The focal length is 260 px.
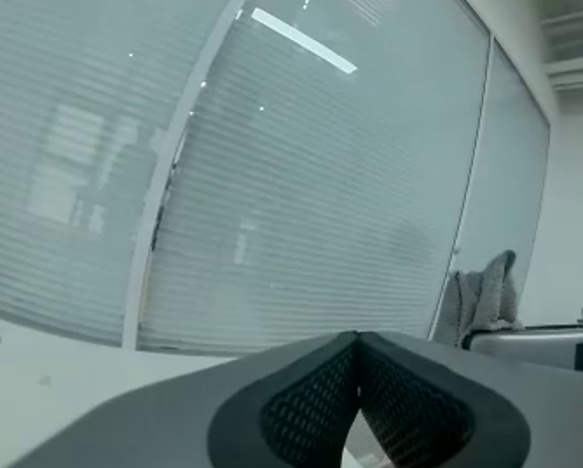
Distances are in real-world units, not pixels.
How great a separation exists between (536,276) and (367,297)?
4.997 ft

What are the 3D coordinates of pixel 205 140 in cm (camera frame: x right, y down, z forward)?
(-20.2, -20.8, 58.5)

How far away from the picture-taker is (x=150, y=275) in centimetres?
59.6

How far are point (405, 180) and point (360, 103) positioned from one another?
30.2 cm

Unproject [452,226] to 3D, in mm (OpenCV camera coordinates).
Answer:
(661, -23, 955)

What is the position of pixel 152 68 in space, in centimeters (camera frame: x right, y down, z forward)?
(-32.1, -34.7, 50.6)

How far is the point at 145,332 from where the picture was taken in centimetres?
61.0

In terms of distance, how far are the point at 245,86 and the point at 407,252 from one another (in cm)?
73.6

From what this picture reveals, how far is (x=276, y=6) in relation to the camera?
0.562 m

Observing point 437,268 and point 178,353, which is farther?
point 437,268

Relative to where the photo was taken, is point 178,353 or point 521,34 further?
point 521,34

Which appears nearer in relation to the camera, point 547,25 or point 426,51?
point 426,51

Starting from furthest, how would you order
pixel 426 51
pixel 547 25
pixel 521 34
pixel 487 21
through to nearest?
pixel 547 25 > pixel 521 34 > pixel 487 21 > pixel 426 51

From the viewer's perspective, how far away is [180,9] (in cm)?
48.8

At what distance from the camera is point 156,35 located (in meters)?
0.488

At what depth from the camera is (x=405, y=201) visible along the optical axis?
0.831 m

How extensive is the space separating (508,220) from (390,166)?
97.9cm

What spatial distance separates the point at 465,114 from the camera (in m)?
0.883

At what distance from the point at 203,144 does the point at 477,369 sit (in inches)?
24.85

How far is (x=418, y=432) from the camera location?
69mm

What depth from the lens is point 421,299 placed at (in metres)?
0.953

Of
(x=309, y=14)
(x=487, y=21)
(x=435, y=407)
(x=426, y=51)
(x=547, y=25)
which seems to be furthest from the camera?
(x=547, y=25)

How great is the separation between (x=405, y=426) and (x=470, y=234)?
121.1cm
